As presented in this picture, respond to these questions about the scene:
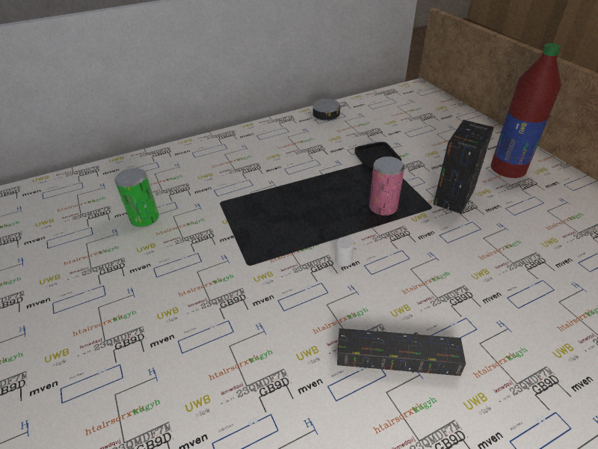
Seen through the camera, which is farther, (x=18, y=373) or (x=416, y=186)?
(x=416, y=186)

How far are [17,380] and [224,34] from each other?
99.2cm

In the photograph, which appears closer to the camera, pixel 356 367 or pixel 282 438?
pixel 282 438

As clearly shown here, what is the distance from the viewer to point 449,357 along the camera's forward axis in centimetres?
68.8

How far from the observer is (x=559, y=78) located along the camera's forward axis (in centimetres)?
94.4

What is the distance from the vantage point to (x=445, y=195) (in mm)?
992

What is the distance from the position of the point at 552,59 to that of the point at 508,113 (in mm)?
144

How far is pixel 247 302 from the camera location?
0.82 meters

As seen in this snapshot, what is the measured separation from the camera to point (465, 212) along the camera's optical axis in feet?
3.29

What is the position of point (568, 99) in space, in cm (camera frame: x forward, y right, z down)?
(108.0, 66.8, -30.8)

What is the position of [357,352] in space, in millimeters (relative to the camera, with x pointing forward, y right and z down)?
(698, 94, 204)

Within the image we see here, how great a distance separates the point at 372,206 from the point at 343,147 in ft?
0.94

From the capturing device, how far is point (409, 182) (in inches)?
42.99

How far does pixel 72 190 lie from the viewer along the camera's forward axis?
1.10 metres

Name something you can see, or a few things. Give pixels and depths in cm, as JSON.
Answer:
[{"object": "box", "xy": [401, 352], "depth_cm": 69.7}, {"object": "can", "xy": [326, 109], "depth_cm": 130.9}, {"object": "cylinder", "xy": [344, 251], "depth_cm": 85.7}]

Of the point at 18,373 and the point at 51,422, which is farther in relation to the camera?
the point at 18,373

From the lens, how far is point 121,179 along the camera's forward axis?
91.9 cm

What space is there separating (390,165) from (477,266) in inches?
10.71
